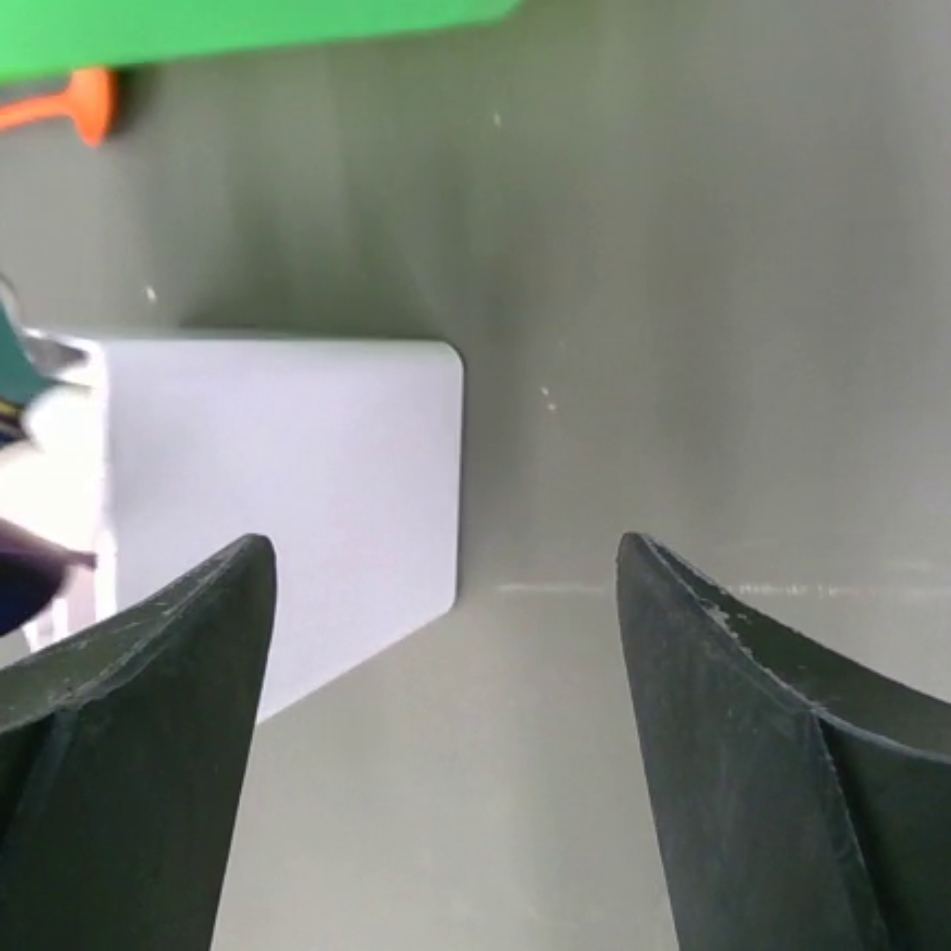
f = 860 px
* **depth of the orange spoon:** 13.3 inches.
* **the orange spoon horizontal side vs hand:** Left.
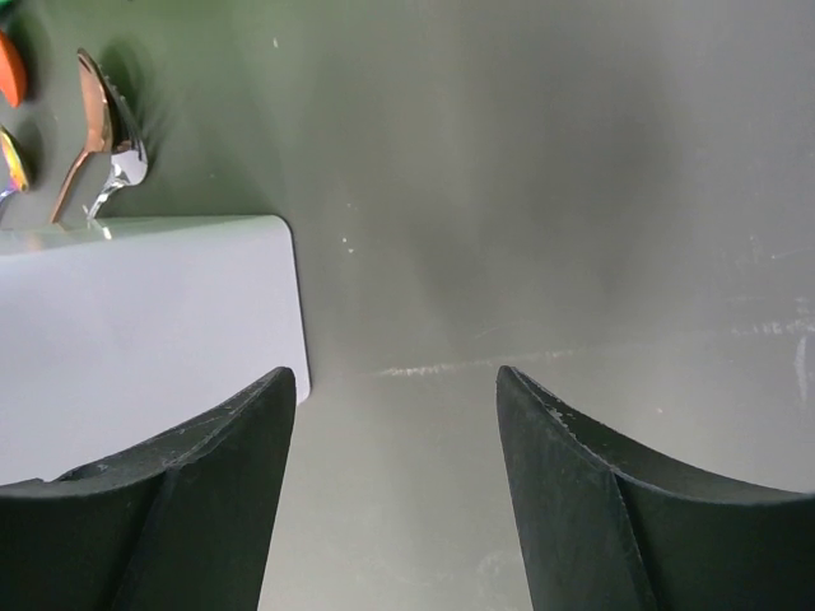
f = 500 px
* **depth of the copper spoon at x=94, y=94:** 9.6 inches.
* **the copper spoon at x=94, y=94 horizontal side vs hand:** Left.
